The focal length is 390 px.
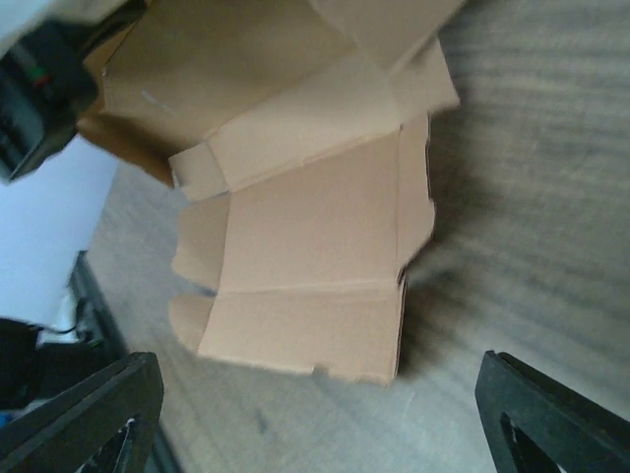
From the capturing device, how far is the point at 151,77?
0.901ft

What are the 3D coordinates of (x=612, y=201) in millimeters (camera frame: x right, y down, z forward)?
(111, -13, 141)

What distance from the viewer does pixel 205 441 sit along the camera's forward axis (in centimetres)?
28.6

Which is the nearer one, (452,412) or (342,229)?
(452,412)

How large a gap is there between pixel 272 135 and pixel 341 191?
0.281ft

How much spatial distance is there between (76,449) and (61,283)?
0.75 meters

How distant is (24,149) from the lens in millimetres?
150

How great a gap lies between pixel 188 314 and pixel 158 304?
0.10 metres

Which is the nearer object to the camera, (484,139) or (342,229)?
(484,139)

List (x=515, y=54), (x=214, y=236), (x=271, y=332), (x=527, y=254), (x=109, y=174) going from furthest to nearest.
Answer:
1. (x=109, y=174)
2. (x=214, y=236)
3. (x=271, y=332)
4. (x=515, y=54)
5. (x=527, y=254)

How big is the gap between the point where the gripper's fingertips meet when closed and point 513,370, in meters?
0.04

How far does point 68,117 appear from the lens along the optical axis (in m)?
0.14

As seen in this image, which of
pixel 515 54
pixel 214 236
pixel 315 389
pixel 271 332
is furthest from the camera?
pixel 214 236

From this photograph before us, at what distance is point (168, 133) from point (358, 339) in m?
0.26

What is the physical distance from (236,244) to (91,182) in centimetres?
48.4

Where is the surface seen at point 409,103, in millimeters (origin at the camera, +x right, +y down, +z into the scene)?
(54, -74, 214)

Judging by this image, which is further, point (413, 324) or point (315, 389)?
point (315, 389)

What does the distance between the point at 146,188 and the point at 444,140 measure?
1.390 ft

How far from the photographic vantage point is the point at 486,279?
0.17 m

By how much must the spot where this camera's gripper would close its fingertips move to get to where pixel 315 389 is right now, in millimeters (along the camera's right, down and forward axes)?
(0, 54, 127)

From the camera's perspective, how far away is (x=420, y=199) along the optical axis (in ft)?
0.63

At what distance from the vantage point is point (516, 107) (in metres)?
0.18

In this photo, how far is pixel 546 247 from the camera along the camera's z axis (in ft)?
0.50

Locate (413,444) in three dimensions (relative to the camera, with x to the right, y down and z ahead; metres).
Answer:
(0.046, 0.095, 0.173)

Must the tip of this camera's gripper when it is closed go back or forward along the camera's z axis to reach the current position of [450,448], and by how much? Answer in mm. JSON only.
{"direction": "forward", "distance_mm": 67}

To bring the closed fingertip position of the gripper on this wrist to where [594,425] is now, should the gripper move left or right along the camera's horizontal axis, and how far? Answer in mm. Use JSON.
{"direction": "right", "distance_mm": 42}

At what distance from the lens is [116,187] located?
0.61 metres
